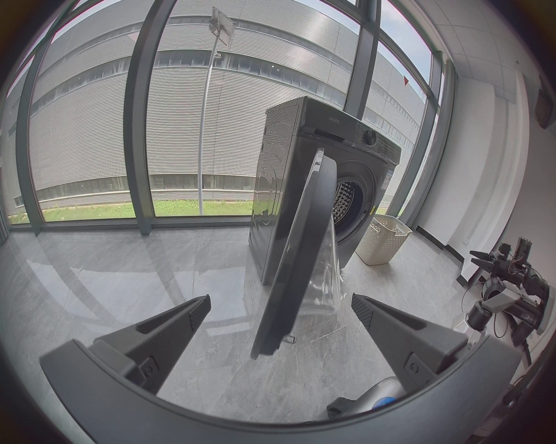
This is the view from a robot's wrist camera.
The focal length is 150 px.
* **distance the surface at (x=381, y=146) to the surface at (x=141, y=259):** 1374 mm
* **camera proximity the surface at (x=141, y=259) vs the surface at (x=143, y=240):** the surface at (x=141, y=259)
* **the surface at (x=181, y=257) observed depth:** 803 mm
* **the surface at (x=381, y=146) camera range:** 509 mm
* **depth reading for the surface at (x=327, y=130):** 399 mm
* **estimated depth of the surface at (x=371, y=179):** 594 mm
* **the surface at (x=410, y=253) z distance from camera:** 1335 mm
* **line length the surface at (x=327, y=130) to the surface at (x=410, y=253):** 1767 mm
